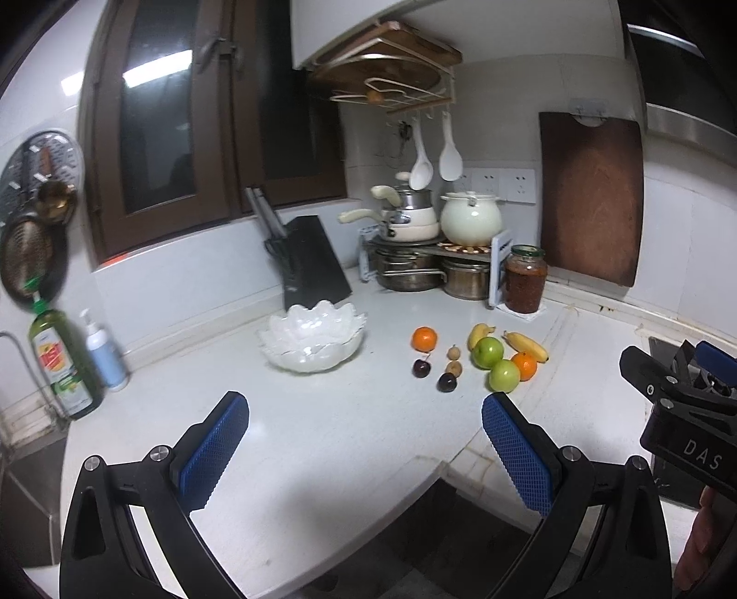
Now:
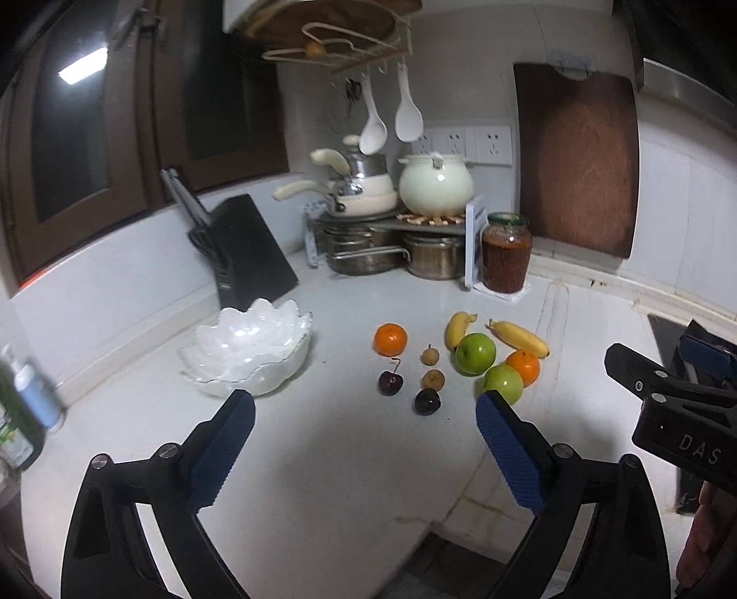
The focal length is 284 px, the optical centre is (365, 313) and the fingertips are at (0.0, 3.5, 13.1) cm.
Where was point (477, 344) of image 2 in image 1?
[489, 345]
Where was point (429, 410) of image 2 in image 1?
[448, 388]
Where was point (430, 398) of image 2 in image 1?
[450, 379]
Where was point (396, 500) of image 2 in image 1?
[417, 444]
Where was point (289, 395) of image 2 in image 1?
[342, 372]
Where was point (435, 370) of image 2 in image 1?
[455, 361]
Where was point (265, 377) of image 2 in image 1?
[328, 355]
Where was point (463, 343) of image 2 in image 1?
[478, 344]
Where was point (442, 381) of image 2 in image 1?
[460, 370]
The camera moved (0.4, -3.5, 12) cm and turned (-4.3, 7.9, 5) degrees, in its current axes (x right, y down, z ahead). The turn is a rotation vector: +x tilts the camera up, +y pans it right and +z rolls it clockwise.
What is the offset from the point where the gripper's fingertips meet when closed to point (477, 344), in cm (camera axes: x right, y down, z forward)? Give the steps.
In image 1: (489, 345)
Lens distortion: too large to triangulate
Estimated depth ≈ 32.1 cm
Right of the camera ≈ 13.5 cm
Down from the camera ≈ 3.8 cm
From the fingertips = (right, down, depth) − fingertips = (13.5, 3.8, 32.1) − (0.0, 3.5, 13.1) = (13.5, 0.3, 19.0) cm
Between the fingers? no
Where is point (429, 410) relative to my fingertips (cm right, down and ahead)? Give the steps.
In image 1: (448, 388)
Lens distortion: small
Without the rotation = (448, 388) rotated by (4.3, -7.9, -5) degrees = (411, 358)
Disparity in y = 358 − 410 = -52 px
Pixels from centre = 358 − 313 = 45 px
Depth = (focal length × move down − pixels from centre × move ahead) / disparity = (284 × (-3.5) − 45 × 12) / (-52) = (-994 − 540) / (-52) = -1534 / (-52) = 29.5 cm
Right of the camera ≈ 7.0 cm
Down from the camera ≈ 10.8 cm
From the fingertips = (right, down, depth) − fingertips = (7.0, 10.8, 29.5) − (0.0, 3.5, 13.1) = (7.0, 7.3, 16.4) cm
Between the fingers? no
